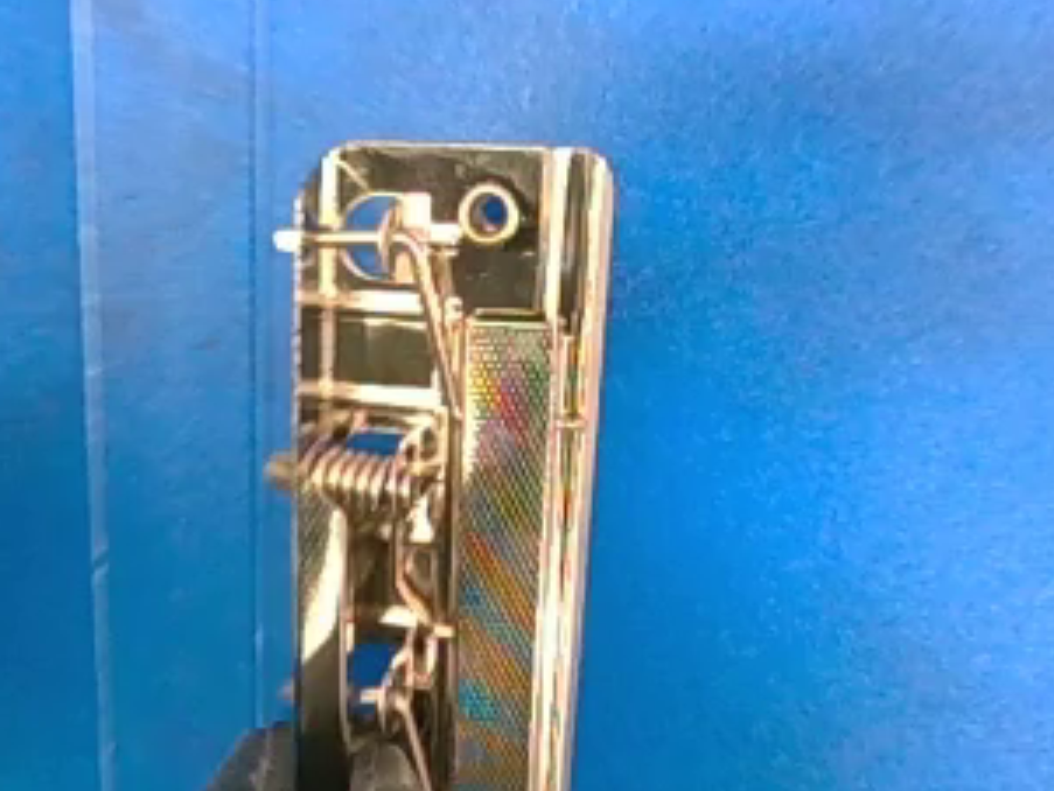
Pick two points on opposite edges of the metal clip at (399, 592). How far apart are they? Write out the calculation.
Real size ~ 2.9 cm
Opposite edges: (299, 589), (579, 598)
Apparent size = sqrt((579 - 299)**2 + (598 - 589)**2) = 280 px
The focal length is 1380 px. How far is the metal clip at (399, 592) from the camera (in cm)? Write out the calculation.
Distance from the camera = focal length * real size / apparent size = 1380 * 2.9 / 280 = 14.3 cm
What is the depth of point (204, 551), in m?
0.17
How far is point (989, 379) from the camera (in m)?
0.15
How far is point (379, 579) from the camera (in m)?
0.14
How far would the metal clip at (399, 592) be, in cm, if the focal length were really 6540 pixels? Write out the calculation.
Distance from the camera = focal length * real size / apparent size = 6540 * 2.9 / 280 = 67.7 cm
